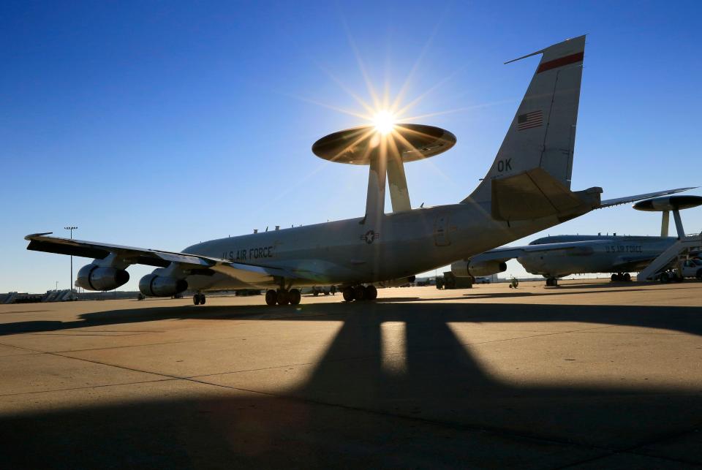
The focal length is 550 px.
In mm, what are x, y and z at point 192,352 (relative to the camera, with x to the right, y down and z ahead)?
(-2274, 1691, 7949)

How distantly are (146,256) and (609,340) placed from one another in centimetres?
1651

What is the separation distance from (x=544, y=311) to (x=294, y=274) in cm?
1277

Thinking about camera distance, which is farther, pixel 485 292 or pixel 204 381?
pixel 485 292

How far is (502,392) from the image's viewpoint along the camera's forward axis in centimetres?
440

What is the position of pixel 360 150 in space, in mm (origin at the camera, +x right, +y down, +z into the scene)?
(464, -3953, 26016)

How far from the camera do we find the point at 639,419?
3.38 metres

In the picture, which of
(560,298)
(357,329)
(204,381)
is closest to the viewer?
(204,381)

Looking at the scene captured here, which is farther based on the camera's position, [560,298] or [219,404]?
[560,298]

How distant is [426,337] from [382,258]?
12387mm

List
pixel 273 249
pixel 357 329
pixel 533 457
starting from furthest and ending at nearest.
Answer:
pixel 273 249 > pixel 357 329 > pixel 533 457

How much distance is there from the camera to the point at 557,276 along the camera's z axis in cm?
5128

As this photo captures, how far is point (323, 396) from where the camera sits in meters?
4.63

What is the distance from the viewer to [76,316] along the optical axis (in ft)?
68.7

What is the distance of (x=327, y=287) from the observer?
58250 mm

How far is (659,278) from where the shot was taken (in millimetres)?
45469

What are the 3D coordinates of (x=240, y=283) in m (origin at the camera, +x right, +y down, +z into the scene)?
(-4.94, 2.20, 24.84)

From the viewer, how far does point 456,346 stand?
7.42 meters

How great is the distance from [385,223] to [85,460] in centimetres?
1830

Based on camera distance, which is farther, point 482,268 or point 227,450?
point 482,268

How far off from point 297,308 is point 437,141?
1053cm

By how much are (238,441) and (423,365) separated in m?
3.05

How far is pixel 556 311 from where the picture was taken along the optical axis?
1252 cm
